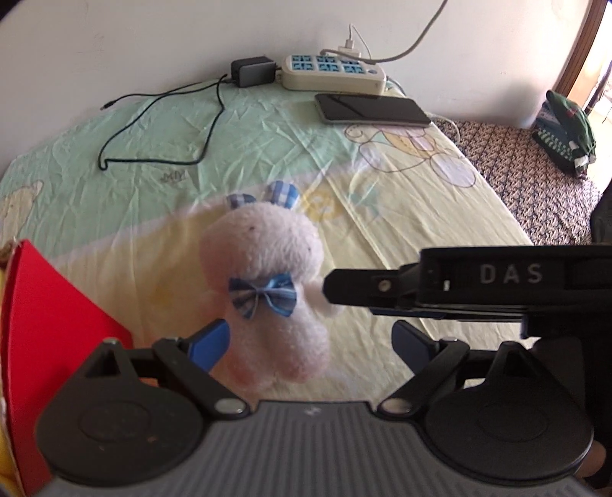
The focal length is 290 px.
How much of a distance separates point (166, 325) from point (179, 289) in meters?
0.032

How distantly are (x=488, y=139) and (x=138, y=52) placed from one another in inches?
33.63

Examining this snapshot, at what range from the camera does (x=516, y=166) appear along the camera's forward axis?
0.607m

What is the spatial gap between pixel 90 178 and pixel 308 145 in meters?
0.288

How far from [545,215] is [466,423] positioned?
0.709 metres

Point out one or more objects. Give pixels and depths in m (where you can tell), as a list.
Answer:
- yellow-green sheet (421, 214): 0.282 m
- red box (50, 329)

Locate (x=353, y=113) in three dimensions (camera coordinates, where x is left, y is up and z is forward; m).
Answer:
(-0.052, 0.196, 0.363)

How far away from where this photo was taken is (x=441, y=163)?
0.338 metres

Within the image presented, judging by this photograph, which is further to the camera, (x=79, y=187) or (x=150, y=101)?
(x=150, y=101)

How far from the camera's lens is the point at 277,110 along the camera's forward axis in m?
0.365

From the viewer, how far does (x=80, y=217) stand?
0.788 ft

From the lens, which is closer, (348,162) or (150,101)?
(348,162)

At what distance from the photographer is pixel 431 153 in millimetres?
347

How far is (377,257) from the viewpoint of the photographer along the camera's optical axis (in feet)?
0.816

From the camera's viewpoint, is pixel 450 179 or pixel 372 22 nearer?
pixel 450 179

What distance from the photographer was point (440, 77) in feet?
1.909

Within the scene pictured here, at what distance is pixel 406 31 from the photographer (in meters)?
0.448

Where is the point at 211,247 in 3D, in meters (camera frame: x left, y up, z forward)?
(0.059, 0.003, 0.153)
